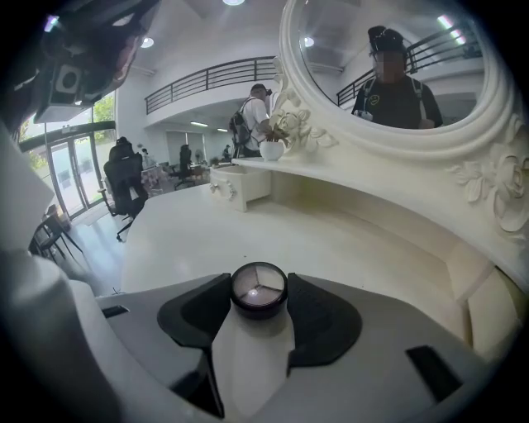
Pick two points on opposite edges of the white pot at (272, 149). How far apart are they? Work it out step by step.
Physical span: about 5.6 cm
Opposite edges: (259, 151), (283, 151)
Span in pixels = 283 - 259 = 24 px
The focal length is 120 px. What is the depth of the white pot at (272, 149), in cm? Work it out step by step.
Distance from the camera = focal length * physical span / span in pixels = 120 * 5.6 / 24 = 28.0 cm
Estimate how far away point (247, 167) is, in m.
0.32
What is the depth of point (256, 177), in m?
0.25
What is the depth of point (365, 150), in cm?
18.5
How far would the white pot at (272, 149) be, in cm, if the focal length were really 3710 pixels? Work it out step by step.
Distance from the camera = focal length * physical span / span in pixels = 3710 * 5.6 / 24 = 865.7 cm
